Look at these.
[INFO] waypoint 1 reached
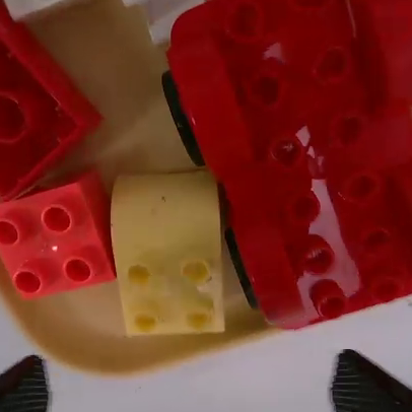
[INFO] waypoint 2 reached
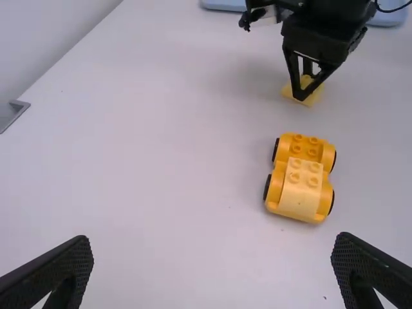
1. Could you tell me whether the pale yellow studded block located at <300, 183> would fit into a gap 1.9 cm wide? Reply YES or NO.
NO
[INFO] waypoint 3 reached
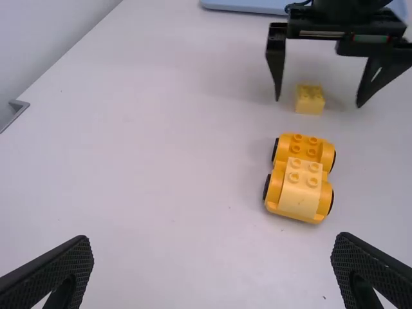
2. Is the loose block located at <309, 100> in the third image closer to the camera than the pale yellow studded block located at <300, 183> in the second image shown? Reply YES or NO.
NO
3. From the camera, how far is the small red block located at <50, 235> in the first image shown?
12.2 cm
